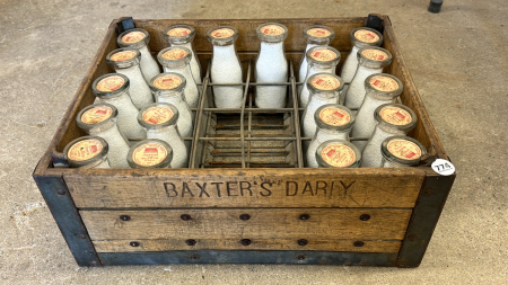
Operator: Please give distance of the glass milk bottle at (x=271, y=65) from the spot at (x=501, y=83). (Unit: cm) Answer in a sentence.
Robot: In the real scene, the glass milk bottle at (x=271, y=65) and the spot at (x=501, y=83) are separated by 47.4 cm, point to point.
Operator: Compare the depth of the spot at (x=68, y=82) and the wooden milk crate; which is closer to the camera? Answer in a sentence.
Robot: Comparing the spot at (x=68, y=82) with the wooden milk crate, the nearer to the camera is the wooden milk crate.
Operator: how far away is the spot at (x=470, y=184) from the camera in this shot
(Unit: cm) Answer in a sentence.
Robot: From the lens, the spot at (x=470, y=184) is about 83.2 cm away.
Operator: From the camera's point of view, which is nearer: the spot at (x=113, y=229) or the glass milk bottle at (x=271, y=65)? Answer in a sentence.
Robot: Comparing the spot at (x=113, y=229) with the glass milk bottle at (x=271, y=65), the nearer to the camera is the spot at (x=113, y=229).
Operator: The spot at (x=501, y=83) is how far from the camera? (Unit: cm) Answer in a sentence.
Robot: The scene depth at the spot at (x=501, y=83) is 103.2 cm.
